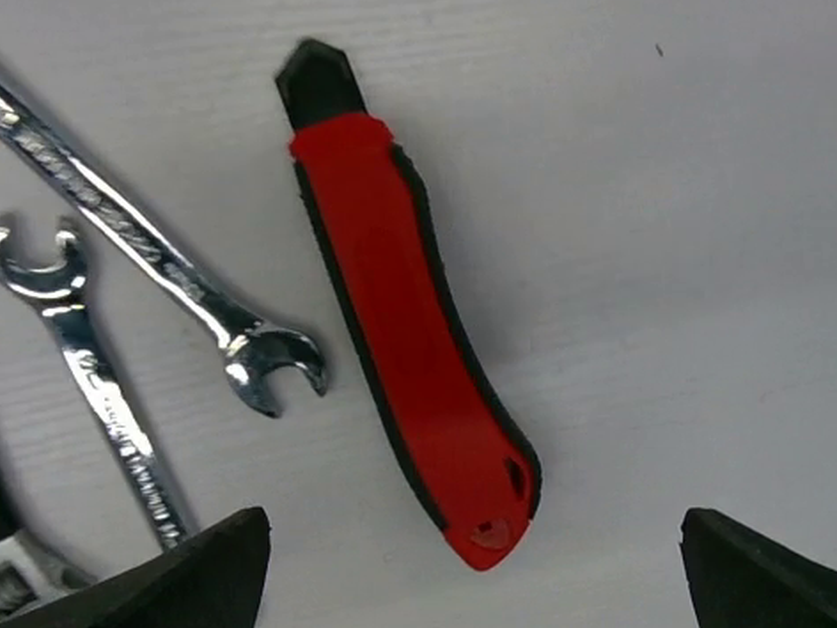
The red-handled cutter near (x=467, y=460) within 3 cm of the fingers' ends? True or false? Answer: false
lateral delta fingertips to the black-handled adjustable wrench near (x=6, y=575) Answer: left 14.5 cm
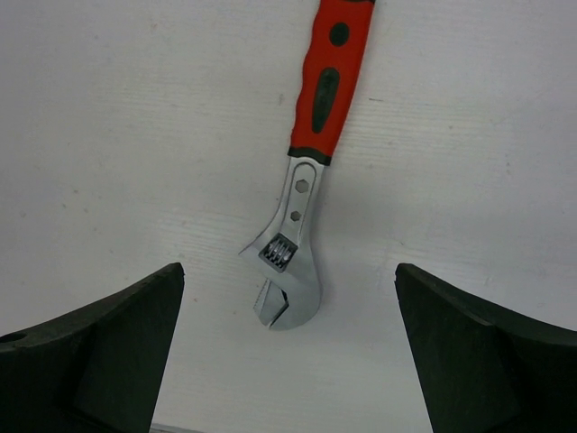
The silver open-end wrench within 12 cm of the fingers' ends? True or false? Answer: true
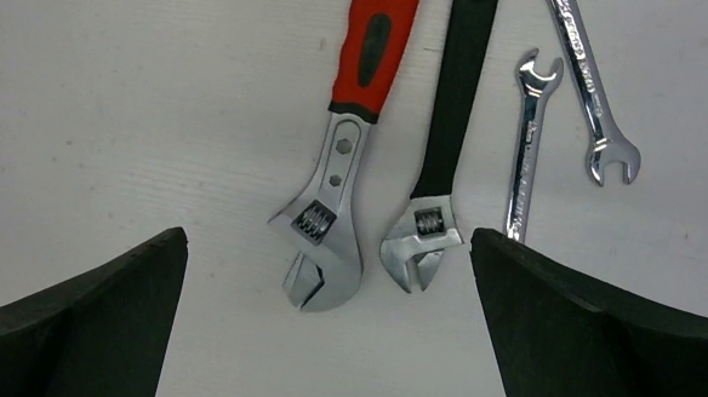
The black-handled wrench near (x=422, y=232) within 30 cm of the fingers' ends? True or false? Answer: true
